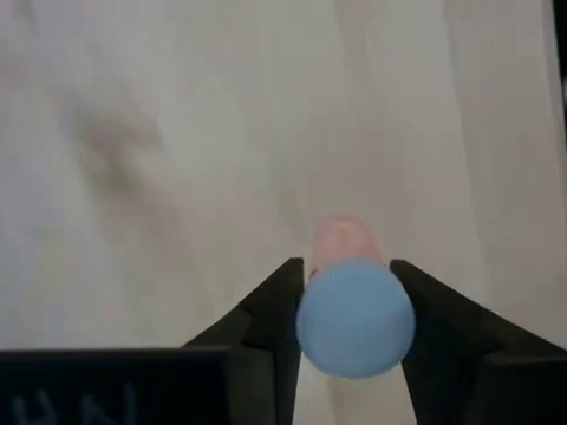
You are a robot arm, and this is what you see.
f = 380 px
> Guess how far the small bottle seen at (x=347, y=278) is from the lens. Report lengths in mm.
78 mm.
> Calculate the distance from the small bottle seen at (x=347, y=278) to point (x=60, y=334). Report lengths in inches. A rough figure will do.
7 in.
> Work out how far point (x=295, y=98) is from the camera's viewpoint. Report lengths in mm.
179 mm.
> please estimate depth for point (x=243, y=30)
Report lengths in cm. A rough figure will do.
18 cm.
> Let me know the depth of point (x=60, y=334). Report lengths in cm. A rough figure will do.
20 cm.
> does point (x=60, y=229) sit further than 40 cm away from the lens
No.
